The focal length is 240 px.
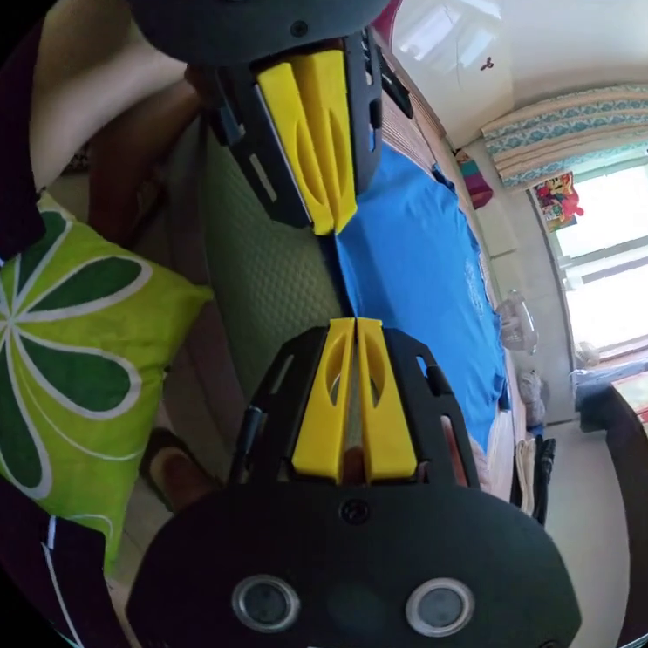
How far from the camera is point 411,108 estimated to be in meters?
0.781

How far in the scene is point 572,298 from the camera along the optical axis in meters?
1.691

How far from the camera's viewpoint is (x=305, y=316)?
26.9 cm

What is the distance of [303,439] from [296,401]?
0.045 ft

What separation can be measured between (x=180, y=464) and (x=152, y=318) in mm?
508

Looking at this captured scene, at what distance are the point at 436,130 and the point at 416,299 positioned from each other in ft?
7.237

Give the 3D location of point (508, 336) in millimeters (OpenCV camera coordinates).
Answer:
(1114, 77, 1219)

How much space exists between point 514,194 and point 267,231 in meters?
2.759

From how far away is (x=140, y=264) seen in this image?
23.6 cm

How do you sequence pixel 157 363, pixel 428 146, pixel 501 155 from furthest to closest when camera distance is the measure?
pixel 501 155 > pixel 428 146 > pixel 157 363

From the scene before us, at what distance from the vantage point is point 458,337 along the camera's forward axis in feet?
1.423

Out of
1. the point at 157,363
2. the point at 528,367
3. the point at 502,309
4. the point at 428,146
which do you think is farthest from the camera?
the point at 528,367

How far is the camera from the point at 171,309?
25.3 cm

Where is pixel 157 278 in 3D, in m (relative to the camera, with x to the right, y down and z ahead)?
(-0.193, -0.051, 0.246)

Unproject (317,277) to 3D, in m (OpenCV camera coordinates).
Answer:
(-0.008, -0.051, 0.268)

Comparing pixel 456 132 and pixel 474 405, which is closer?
pixel 474 405

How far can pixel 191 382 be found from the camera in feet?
2.298

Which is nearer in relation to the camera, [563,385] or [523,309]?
[523,309]

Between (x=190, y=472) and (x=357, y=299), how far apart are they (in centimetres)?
61.7

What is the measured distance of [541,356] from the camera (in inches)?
75.55

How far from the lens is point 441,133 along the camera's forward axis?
1.645m

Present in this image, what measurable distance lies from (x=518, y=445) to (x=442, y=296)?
1127 millimetres

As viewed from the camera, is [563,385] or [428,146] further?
[563,385]
